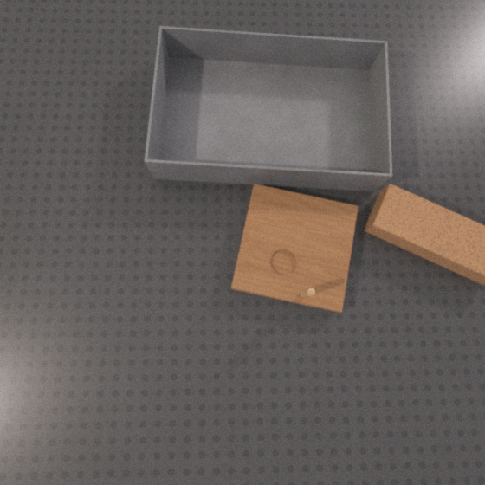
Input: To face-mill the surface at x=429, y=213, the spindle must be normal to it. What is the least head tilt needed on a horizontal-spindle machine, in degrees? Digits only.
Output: 90
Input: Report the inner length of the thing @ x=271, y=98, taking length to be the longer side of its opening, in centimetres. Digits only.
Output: 24.0
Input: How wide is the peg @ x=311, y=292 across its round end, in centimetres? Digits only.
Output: 0.7
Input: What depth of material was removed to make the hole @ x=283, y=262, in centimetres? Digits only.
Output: 0.3
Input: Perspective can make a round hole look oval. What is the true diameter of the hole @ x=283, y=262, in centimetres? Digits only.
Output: 2.7
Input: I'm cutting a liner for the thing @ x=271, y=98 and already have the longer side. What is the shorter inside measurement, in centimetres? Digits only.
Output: 15.0
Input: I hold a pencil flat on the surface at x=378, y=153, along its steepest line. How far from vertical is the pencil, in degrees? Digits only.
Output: 0
